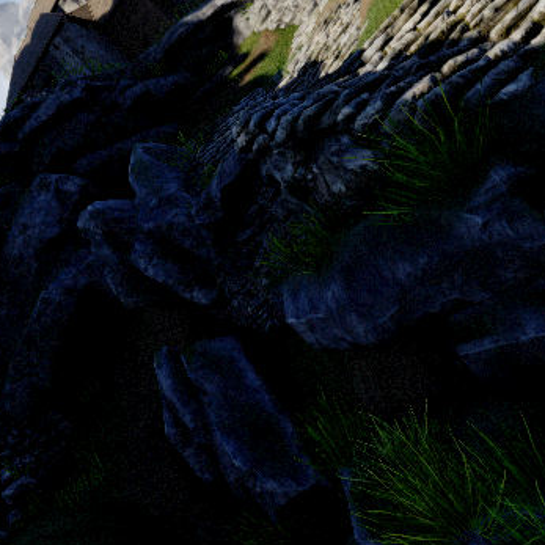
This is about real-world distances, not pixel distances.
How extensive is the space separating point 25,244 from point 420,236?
12.6m

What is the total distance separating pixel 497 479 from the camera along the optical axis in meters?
3.90

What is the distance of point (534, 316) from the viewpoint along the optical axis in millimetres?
4233

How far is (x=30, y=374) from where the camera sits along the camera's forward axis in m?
12.8

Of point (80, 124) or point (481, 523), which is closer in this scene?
point (481, 523)

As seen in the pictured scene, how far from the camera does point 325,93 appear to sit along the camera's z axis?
20.2 ft

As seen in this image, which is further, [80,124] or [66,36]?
[66,36]

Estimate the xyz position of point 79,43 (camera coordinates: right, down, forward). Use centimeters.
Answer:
(-975, -1155, 2440)

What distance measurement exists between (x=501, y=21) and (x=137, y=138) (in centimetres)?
1351

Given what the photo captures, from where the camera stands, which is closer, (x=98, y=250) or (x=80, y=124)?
(x=98, y=250)

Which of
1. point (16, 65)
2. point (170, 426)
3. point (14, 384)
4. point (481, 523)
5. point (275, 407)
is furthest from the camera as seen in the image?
point (16, 65)

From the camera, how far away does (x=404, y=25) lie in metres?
7.02

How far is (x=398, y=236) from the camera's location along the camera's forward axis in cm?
439

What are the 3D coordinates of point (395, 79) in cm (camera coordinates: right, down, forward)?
(131, -210, 541)

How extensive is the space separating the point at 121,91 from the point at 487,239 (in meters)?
16.2

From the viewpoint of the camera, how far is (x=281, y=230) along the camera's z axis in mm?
6909

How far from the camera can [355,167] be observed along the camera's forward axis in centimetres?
547

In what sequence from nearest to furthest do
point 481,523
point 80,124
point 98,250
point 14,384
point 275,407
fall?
point 481,523, point 275,407, point 98,250, point 14,384, point 80,124

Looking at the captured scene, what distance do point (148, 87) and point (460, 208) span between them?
15909 millimetres

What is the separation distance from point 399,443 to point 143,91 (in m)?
15.7

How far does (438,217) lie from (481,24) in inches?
119

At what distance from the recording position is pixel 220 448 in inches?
326

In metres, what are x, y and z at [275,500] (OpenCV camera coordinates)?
(0.02, 2.99, 6.77)
